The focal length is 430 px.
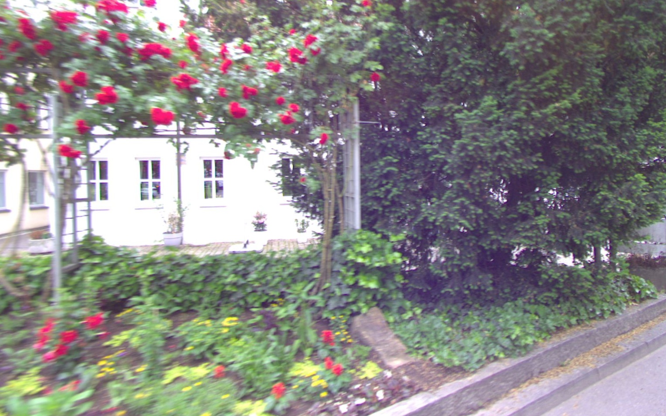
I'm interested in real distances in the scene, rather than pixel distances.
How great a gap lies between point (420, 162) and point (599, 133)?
4.75 feet

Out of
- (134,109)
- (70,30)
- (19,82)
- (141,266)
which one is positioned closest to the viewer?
(70,30)

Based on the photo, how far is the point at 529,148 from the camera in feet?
11.0

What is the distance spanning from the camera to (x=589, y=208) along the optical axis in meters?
3.79

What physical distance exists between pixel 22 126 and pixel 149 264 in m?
6.55

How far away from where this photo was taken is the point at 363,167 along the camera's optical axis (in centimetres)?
396

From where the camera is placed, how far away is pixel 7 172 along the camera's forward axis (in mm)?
14004

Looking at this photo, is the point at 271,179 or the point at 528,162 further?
the point at 271,179

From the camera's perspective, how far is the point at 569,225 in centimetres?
386

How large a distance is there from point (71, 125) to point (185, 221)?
9551mm

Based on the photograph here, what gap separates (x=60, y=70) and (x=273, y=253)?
7587 millimetres

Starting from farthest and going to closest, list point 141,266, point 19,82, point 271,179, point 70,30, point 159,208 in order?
1. point 159,208
2. point 141,266
3. point 271,179
4. point 19,82
5. point 70,30

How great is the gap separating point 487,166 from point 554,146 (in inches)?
29.9

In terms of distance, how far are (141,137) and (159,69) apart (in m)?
0.56

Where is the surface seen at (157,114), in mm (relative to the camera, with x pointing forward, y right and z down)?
(3512, -1406, -729)

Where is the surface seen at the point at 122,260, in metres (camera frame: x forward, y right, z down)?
(10.03, -4.73, 1.12)

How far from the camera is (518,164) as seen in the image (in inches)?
129

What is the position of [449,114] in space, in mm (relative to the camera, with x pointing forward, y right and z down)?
(3751, 1039, -795)

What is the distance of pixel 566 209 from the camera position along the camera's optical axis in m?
4.01

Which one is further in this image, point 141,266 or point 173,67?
point 141,266

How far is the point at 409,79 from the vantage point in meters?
3.76

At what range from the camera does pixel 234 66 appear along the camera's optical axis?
336cm

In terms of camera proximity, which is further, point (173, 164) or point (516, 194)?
point (173, 164)
